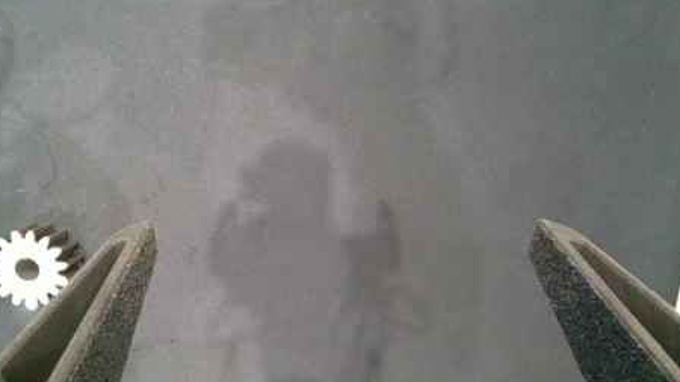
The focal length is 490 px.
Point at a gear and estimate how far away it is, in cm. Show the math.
Position in the image: (38, 258)
Endpoints: (7, 295), (55, 231)
Size in pixels = sqrt((55 - 7)^2 + (295 - 231)^2) = 80 px
Real size ≈ 5.1 cm
Distance from the camera = focal length * real size / size in pixels = 490 * 5.1 / 80 = 31.2 cm
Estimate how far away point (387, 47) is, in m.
0.317
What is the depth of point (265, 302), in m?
0.352
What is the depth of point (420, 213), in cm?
34.3
